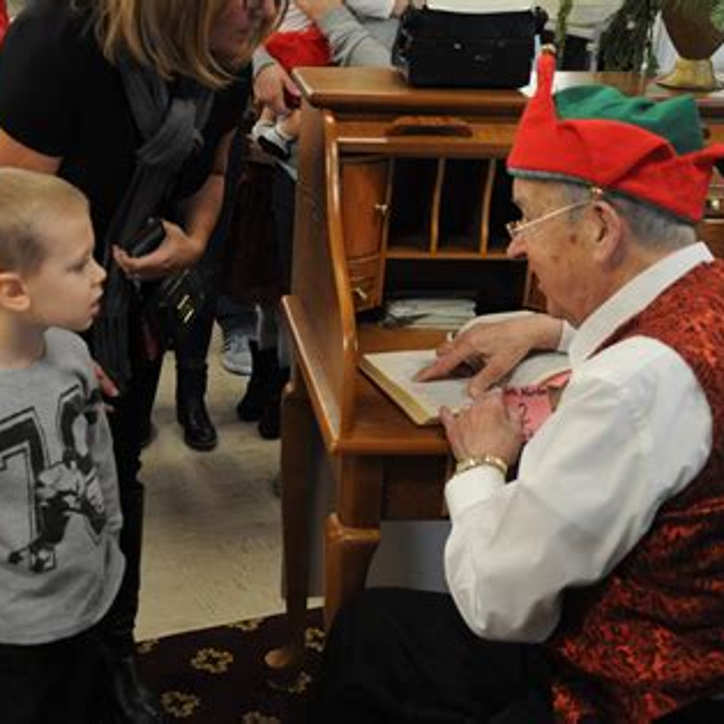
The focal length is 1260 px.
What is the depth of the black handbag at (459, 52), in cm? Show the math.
Endpoints: (392, 47), (536, 49)
Real span ≈ 22.6 cm
Span in pixels = sqrt((536 - 392)^2 + (49 - 47)^2) = 144 px
Depth = focal length * real span / span in pixels = 1260 * 22.6 / 144 = 197.8 cm
